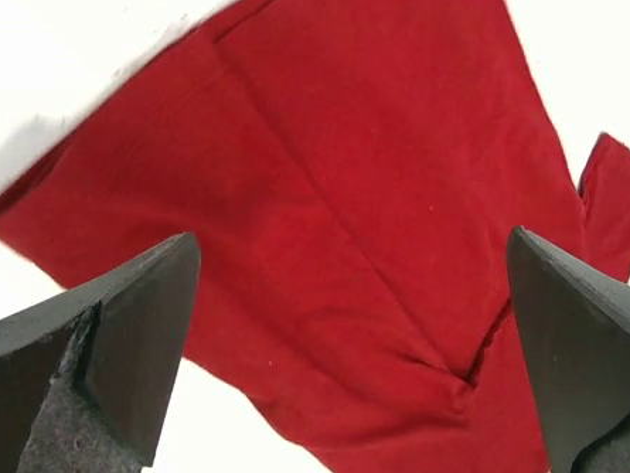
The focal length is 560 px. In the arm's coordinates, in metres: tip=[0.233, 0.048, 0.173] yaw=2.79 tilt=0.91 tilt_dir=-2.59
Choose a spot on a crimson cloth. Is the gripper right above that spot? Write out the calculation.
Crimson cloth: pixel (350, 139)
Where the gripper would land: (153, 159)
Offset right in the image ≈ 0.126 m
Offset up in the image ≈ -0.004 m
Image right, in the arm's axes = (cos(yaw), sin(yaw)) = (cos(2.79), sin(2.79)) = (-0.939, 0.344)
Image up, in the arm's axes = (-sin(yaw), cos(yaw)) = (-0.344, -0.939)
Move = offset right × image right + offset up × image up = 0.126 × (-0.939, 0.344) + (-0.004) × (-0.344, -0.939) = (-0.117, 0.047) m
New position = tip + move = (0.233, 0.048) + (-0.117, 0.047) = (0.116, 0.095) m
Length of the move = √((-0.117)² + 0.047²) = 0.126 m
Lined up (within 0.02 m)? 0.126 ≥ 0.02, so no
